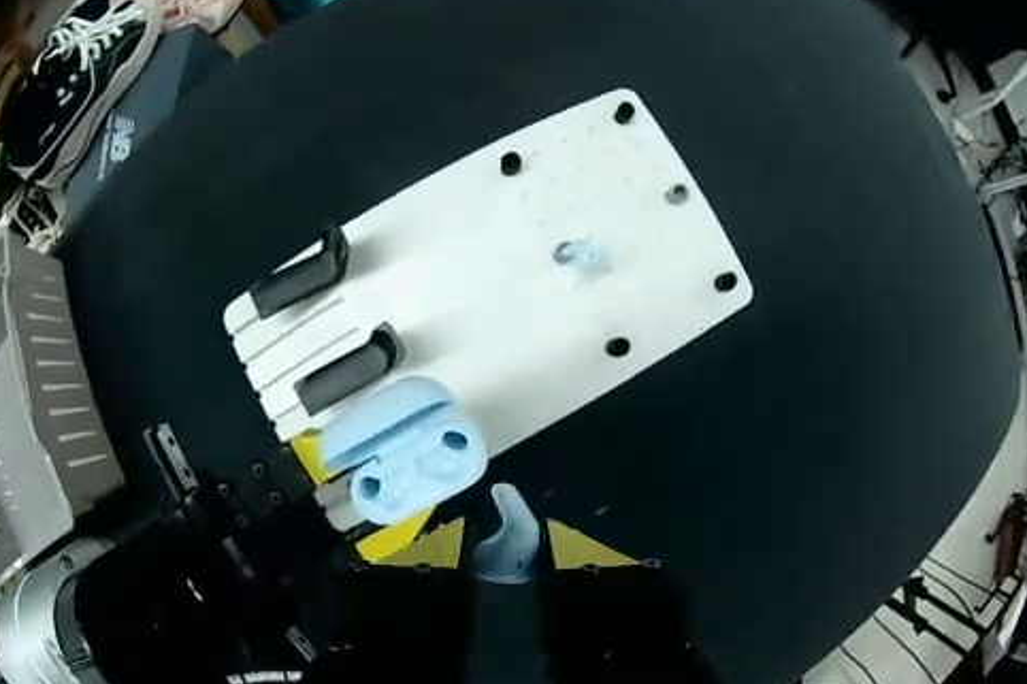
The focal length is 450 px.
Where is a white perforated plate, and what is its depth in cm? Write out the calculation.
Position in the image: (452, 265)
Edges: (418, 184), (552, 422)
Size in pixels = sqrt((552 - 418)^2 + (422 - 184)^2) = 273 px
Actual size: about 15.7 cm
Distance = focal length * actual size / size in pixels = 450 * 15.7 / 273 = 25.9 cm
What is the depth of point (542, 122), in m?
0.245
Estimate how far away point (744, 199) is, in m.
0.256
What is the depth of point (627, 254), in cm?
24.8
